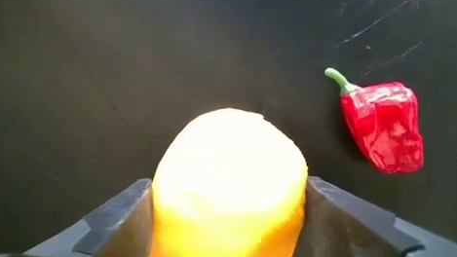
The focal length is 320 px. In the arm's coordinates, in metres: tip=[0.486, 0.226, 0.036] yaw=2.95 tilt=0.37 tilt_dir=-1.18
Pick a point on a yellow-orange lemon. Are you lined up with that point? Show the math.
Yellow-orange lemon: at (228, 204)
Spot straight below the gripper: (235, 191)
Gap right in the picture ≈ 0.000 m
Gap up in the picture ≈ 0.000 m
Picture right, in the arm's axes = (cos(yaw), sin(yaw)) = (cos(2.95), sin(2.95)) = (-0.982, 0.190)
Picture up, in the arm's axes = (-sin(yaw), cos(yaw)) = (-0.190, -0.982)
Move = gap right · picture right + gap up · picture up = 0.000 · (-0.982, 0.190) + 0.000 · (-0.190, -0.982) = (0.000, 0.000) m
Goal = tip + move = (0.486, 0.226) + (0.000, 0.000) = (0.486, 0.226) m
Length of the move = √(0.000² + 0.000²) = 0.000 m
Lined up (within 0.02 m)? 0.000 < 0.02, so yes
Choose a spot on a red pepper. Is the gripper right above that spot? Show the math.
Red pepper: at (386, 125)
Spot straight below the gripper: (235, 191)
Gap right in the picture ≈ 0.051 m
Gap up in the picture ≈ 0.023 m
Picture right, in the arm's axes = (cos(yaw), sin(yaw)) = (cos(2.95), sin(2.95)) = (-0.982, 0.190)
Picture up, in the arm's axes = (-sin(yaw), cos(yaw)) = (-0.190, -0.982)
Move = gap right · picture right + gap up · picture up = 0.051 · (-0.982, 0.190) + 0.023 · (-0.190, -0.982) = (-0.054, -0.013) m
Goal = tip + move = (0.486, 0.226) + (-0.054, -0.013) = (0.432, 0.213) m
Length of the move = √((-0.054)² + (-0.013)²) = 0.056 m
Lined up (within 0.02 m)? 0.056 ≥ 0.02, so no
